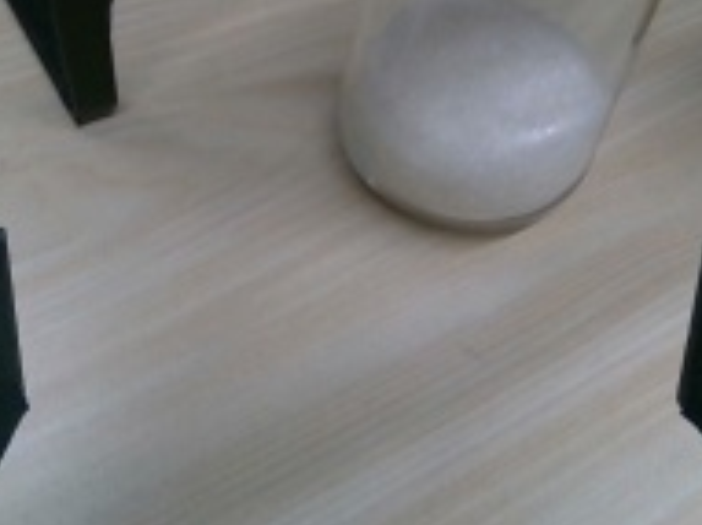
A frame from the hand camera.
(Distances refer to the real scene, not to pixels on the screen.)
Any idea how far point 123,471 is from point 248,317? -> 4.6cm
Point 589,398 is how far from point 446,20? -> 9.3cm
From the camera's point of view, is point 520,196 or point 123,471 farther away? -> point 520,196
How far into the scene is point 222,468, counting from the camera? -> 17.0cm
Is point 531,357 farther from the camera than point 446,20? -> yes
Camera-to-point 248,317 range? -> 19.1cm
